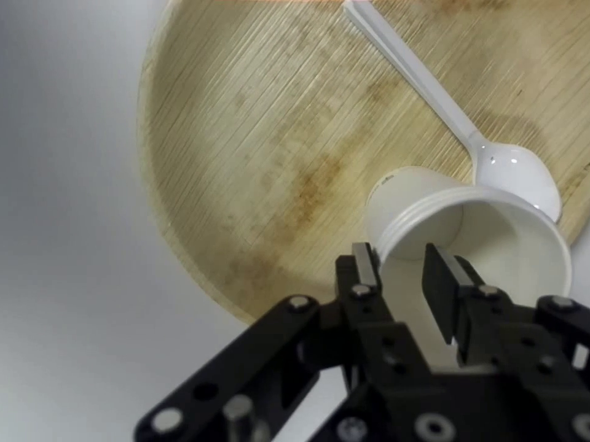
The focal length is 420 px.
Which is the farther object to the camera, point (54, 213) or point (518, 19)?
point (54, 213)

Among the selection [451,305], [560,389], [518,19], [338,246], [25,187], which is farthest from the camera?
[25,187]

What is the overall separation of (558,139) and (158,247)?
259 mm

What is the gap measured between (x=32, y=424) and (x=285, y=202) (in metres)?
0.28

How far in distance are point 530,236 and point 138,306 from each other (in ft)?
0.85

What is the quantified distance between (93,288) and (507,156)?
0.944 ft

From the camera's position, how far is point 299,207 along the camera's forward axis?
0.845ft

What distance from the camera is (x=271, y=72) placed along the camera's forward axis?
0.23 metres

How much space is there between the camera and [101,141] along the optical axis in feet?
0.91

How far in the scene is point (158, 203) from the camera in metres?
0.24

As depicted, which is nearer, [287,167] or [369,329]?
[369,329]

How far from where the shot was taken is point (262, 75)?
231 mm

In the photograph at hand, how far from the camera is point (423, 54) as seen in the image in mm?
226

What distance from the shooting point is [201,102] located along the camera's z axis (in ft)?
0.76

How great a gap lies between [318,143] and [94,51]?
0.15 m

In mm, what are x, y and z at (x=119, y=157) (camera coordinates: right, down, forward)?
(-114, -42, 281)

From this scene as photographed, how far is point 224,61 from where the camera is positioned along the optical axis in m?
0.23

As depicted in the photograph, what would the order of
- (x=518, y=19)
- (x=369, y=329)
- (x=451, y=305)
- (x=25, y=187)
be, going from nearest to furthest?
1. (x=369, y=329)
2. (x=451, y=305)
3. (x=518, y=19)
4. (x=25, y=187)

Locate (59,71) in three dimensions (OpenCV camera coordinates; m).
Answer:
(-0.145, -0.093, 0.268)

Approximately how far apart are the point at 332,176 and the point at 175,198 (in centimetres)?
9.1

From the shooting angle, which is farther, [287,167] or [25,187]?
[25,187]

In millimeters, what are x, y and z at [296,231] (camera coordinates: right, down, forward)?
(1, 6, 262)

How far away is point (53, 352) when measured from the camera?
327 mm
